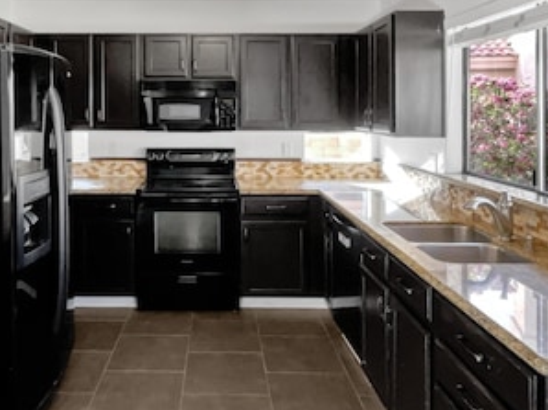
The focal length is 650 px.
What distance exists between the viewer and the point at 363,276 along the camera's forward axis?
11.3 feet

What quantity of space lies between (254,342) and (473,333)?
233 cm

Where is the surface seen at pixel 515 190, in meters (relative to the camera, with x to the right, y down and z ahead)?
(1.17, -0.08, 3.28)

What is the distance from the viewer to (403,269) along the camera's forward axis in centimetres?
271

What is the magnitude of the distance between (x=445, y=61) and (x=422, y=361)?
6.82ft

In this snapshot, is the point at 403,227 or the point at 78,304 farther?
the point at 78,304

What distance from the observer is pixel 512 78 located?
11.5ft

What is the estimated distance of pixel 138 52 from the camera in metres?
4.88

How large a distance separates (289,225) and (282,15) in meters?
1.74

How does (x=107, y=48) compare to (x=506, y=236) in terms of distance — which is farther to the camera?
(x=107, y=48)

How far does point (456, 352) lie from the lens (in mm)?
2124

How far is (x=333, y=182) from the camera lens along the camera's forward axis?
5.18m

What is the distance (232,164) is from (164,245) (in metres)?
0.92

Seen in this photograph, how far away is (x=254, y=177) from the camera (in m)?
5.29

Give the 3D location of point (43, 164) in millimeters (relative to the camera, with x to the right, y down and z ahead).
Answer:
(-1079, -190, 2920)

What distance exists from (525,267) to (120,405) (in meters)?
1.97

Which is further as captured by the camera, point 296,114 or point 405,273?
point 296,114

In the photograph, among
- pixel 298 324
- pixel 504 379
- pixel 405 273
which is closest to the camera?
pixel 504 379

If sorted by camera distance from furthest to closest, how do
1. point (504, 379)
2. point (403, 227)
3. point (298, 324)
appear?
point (298, 324) > point (403, 227) > point (504, 379)

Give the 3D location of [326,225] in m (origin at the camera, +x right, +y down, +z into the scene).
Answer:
(0.35, 0.14, 4.55)

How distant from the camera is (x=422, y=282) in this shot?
8.11 feet

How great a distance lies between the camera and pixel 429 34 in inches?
155

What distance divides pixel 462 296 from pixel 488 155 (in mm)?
1863
